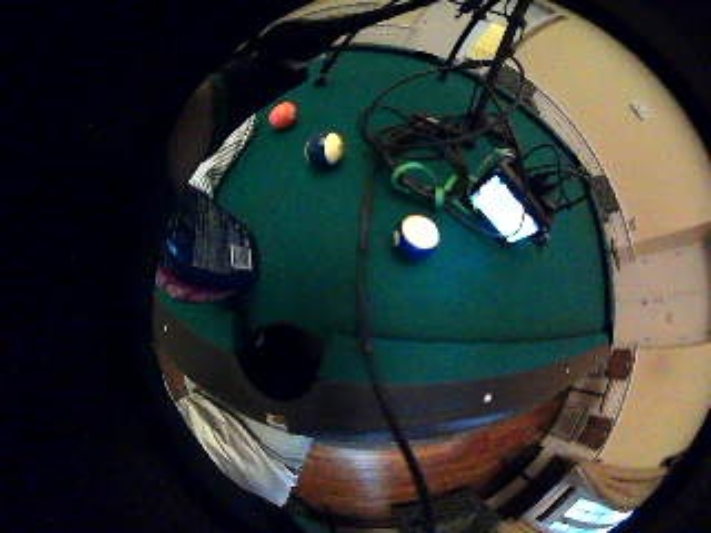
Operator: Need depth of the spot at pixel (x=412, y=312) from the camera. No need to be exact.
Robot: 9 inches
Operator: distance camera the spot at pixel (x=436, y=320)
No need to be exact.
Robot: 10 inches
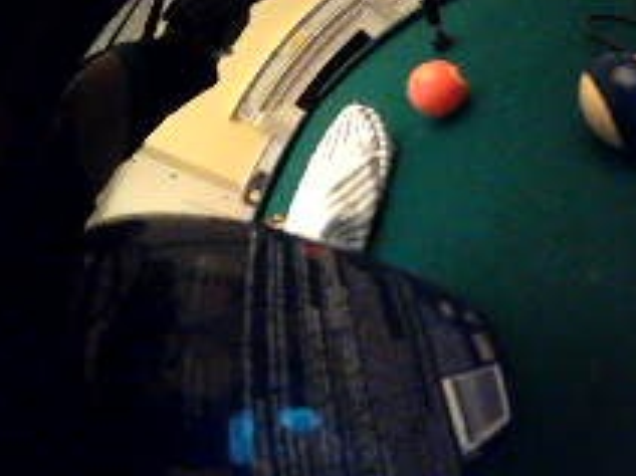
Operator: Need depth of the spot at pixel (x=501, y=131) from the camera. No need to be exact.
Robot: 6 inches
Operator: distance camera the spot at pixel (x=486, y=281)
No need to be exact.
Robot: 5 inches
